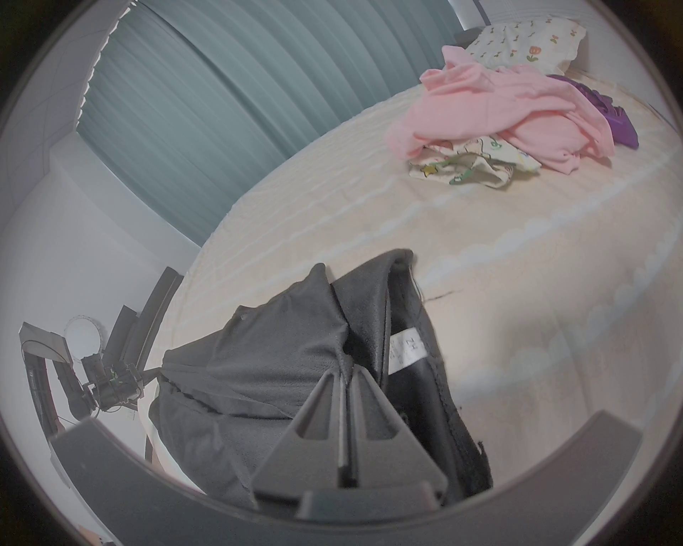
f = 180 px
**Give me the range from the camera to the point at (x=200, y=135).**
Roughly 106 cm from the viewpoint.

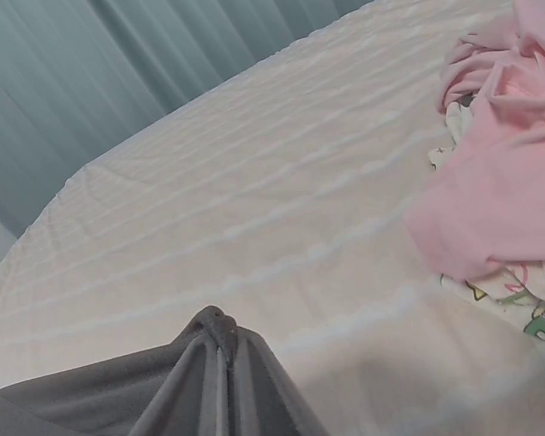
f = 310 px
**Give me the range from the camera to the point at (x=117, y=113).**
Roughly 133 cm from the viewpoint.

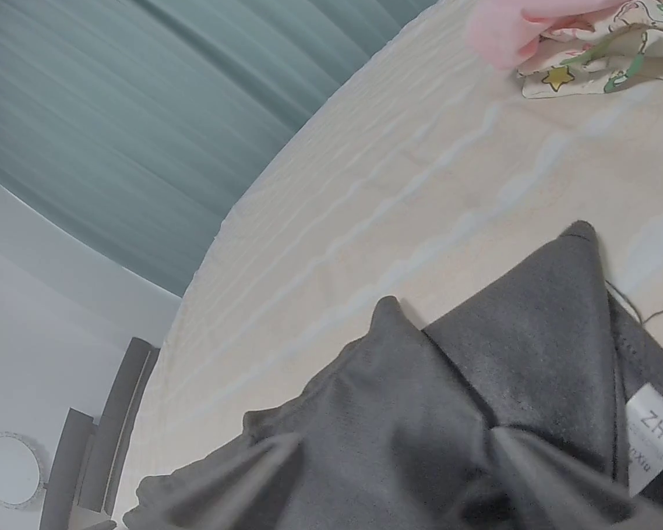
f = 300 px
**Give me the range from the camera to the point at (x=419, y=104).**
Roughly 30 cm from the viewpoint.

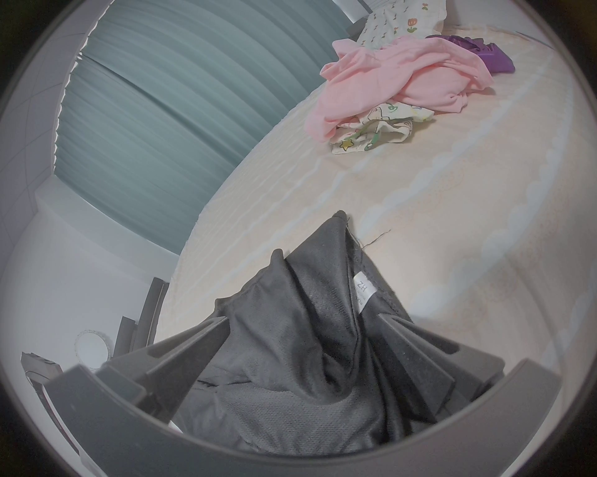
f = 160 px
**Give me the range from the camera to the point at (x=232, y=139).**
Roughly 121 cm from the viewpoint.

